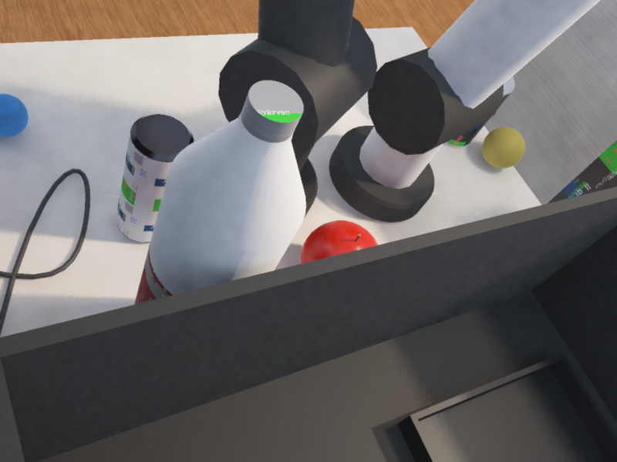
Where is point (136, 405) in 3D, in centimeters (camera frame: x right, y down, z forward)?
(-12.7, 12.8, 45.0)

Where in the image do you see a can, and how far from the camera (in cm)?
(148, 172), 51.4 cm

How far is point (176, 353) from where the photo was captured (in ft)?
1.28

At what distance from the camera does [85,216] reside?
593 mm

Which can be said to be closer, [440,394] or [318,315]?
[318,315]

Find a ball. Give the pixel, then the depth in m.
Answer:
(503, 147), 0.819 m

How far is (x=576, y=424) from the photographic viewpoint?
2.144ft

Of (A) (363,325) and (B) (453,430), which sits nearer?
(A) (363,325)

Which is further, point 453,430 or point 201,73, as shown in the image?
point 201,73

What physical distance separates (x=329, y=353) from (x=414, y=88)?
269 mm

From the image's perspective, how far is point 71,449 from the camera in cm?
47.5

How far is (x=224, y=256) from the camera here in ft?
1.18

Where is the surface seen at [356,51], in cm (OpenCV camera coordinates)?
(4.3, -16.0, 54.4)

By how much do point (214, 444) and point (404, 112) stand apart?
0.36m

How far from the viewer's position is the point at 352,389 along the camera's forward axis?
59.0 centimetres

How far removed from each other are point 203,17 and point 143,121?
1624 millimetres

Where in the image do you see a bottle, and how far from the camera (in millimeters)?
(229,200), 341 millimeters

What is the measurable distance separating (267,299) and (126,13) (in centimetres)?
175.6

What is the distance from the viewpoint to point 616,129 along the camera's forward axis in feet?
3.03

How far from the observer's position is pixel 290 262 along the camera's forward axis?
651 millimetres
